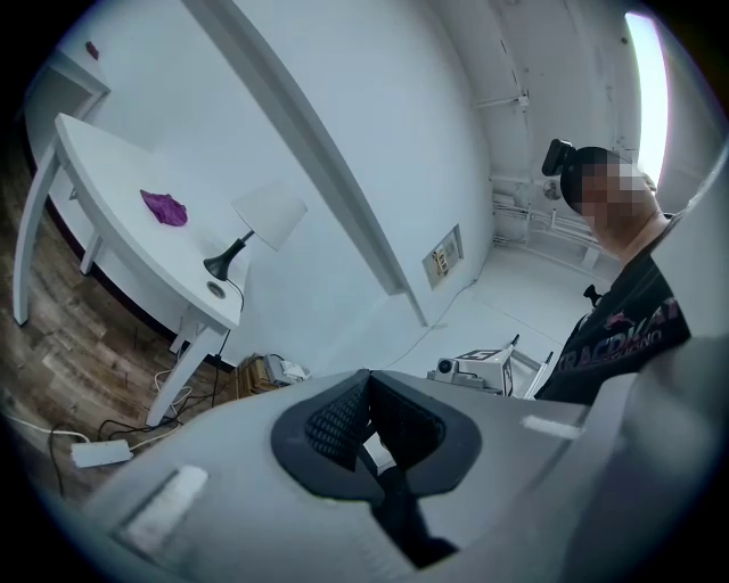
Between the spot at pixel (428, 331) and the spot at pixel (346, 183), the one more in the foreground is the spot at pixel (346, 183).
